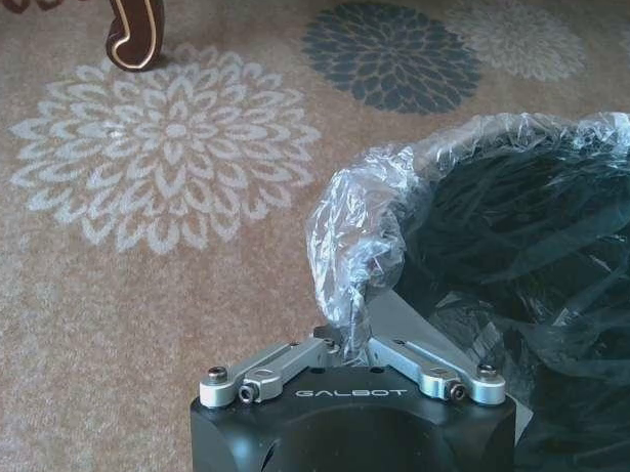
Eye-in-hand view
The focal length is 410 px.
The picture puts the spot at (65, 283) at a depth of 489 millimetres.
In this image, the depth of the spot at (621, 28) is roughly 1034 millimetres.
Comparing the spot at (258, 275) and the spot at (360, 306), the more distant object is the spot at (258, 275).
